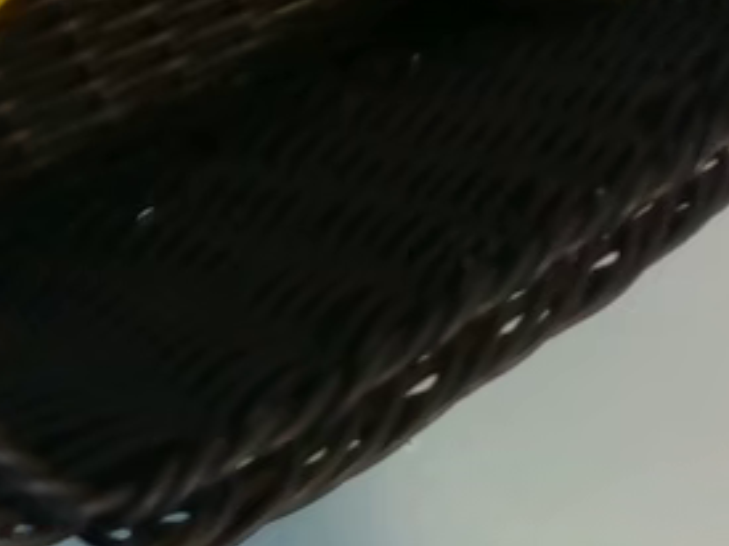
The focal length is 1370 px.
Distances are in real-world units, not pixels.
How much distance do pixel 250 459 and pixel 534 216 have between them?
54 millimetres

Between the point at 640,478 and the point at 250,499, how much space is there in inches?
6.78

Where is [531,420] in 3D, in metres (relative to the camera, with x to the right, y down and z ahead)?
(0.035, 0.031, 0.289)

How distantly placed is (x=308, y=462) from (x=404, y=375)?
16 millimetres

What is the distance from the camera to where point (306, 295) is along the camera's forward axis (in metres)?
0.178

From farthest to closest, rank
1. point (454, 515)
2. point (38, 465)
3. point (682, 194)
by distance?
point (454, 515), point (682, 194), point (38, 465)

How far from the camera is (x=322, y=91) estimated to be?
227 mm

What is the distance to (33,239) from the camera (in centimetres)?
19.9

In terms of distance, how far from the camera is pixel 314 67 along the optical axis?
9.00 inches

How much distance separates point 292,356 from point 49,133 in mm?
61

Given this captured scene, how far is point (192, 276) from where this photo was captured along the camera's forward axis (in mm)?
189

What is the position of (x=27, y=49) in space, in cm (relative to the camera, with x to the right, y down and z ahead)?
(-4.9, -3.3, 20.0)

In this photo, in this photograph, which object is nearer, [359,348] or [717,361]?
[359,348]

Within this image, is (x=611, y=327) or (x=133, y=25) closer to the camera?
(x=133, y=25)

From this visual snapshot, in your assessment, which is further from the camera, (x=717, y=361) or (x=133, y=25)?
(x=717, y=361)

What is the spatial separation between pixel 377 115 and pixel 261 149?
0.019m

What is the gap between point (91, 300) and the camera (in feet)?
0.612

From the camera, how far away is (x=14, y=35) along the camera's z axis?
7.82 inches

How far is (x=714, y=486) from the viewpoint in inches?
12.82

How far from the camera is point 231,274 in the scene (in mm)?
187

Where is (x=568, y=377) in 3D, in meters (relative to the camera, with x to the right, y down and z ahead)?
(0.043, 0.022, 0.295)

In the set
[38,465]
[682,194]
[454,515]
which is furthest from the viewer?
[454,515]
